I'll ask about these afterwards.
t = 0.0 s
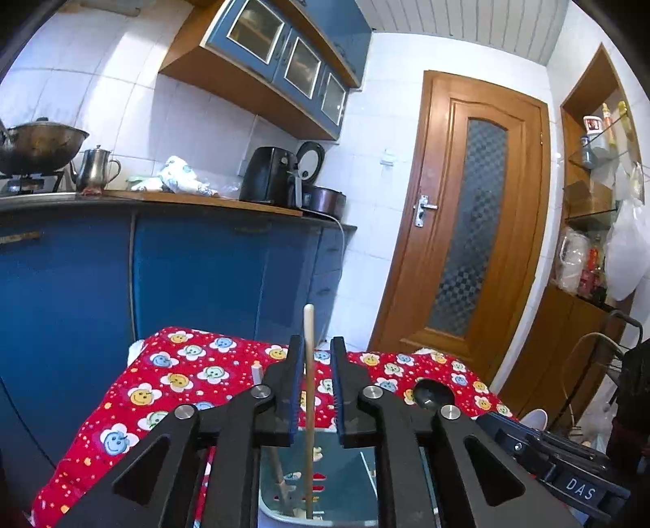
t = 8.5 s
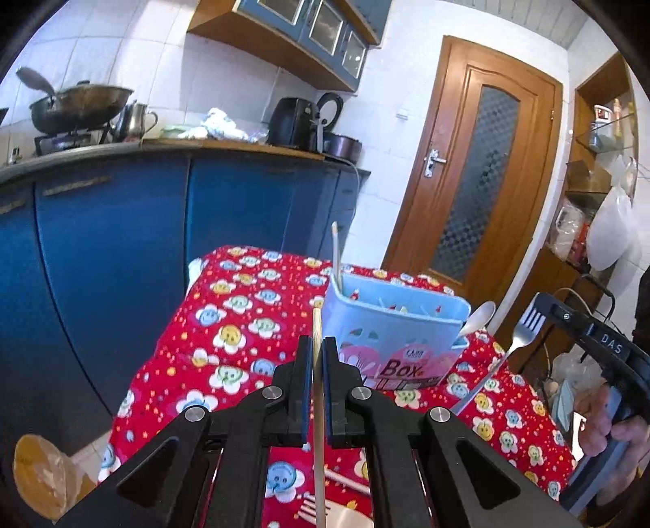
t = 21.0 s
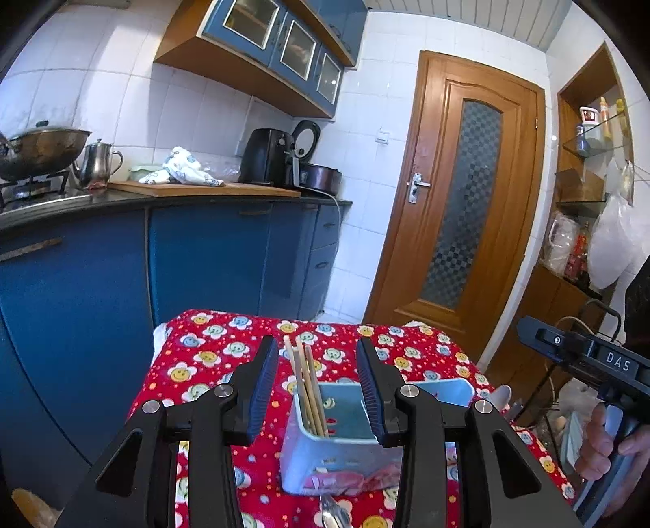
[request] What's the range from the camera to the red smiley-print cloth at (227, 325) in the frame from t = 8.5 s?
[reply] About 0.30 metres.
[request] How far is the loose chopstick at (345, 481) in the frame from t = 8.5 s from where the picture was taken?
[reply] About 0.16 metres.
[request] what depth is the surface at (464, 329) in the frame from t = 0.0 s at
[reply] About 1.27 metres.
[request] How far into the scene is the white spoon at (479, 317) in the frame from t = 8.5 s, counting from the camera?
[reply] About 0.28 metres.
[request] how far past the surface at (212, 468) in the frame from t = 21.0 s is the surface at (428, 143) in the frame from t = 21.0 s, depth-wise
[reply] About 1.14 metres.
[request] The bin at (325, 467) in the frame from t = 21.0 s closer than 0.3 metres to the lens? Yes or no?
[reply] Yes.
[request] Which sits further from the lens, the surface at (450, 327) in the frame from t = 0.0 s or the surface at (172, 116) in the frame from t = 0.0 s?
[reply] The surface at (450, 327) in the frame from t = 0.0 s.
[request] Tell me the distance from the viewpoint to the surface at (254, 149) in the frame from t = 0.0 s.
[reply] About 1.23 metres.
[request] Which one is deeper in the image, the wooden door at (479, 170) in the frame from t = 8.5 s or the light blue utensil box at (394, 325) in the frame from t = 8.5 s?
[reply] The wooden door.
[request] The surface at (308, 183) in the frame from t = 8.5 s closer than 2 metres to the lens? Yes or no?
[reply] Yes.
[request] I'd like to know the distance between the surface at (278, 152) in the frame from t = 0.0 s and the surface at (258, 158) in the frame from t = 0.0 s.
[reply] About 0.10 metres.
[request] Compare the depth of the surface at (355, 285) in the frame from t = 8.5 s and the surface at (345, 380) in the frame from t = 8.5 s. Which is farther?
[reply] The surface at (355, 285) in the frame from t = 8.5 s.
